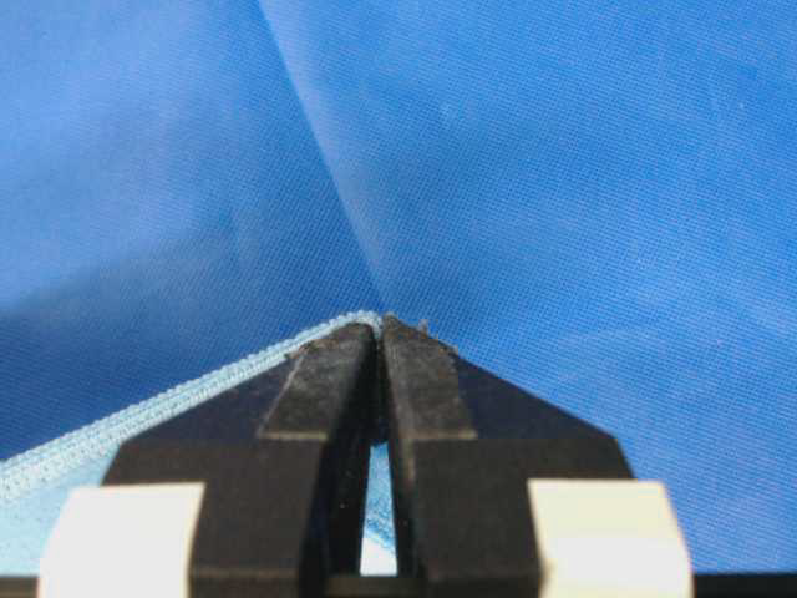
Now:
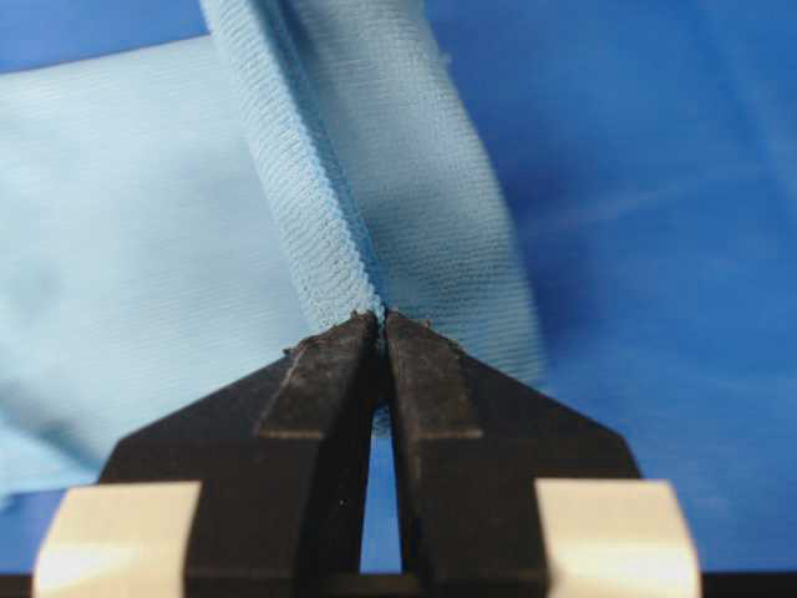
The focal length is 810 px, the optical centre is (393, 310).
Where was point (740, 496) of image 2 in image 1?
out of view
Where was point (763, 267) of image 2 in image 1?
out of view
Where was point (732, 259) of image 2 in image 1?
out of view
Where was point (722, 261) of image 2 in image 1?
out of view
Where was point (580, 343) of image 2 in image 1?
out of view
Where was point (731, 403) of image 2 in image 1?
out of view
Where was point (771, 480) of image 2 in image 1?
out of view
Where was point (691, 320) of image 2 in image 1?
out of view
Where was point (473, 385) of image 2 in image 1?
on the gripper
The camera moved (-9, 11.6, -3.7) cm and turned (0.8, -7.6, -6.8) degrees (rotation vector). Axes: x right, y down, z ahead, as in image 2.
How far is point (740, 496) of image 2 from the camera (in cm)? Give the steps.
Match in image 1: out of view, so can't triangulate
Estimated depth ≈ 23.7 cm
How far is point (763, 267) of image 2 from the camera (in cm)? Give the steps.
Match in image 1: out of view, so can't triangulate
Estimated depth ≈ 25.1 cm
